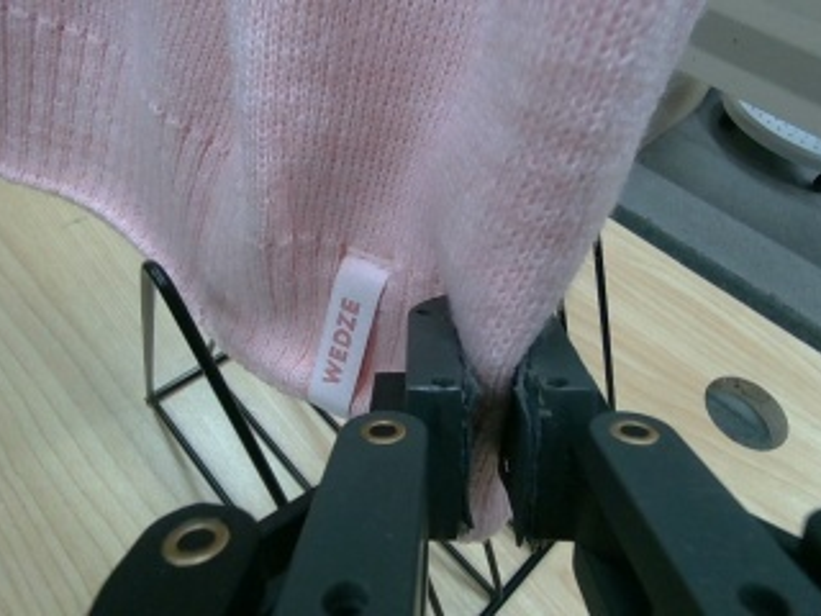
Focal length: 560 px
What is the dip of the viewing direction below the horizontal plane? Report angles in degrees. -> About 50 degrees
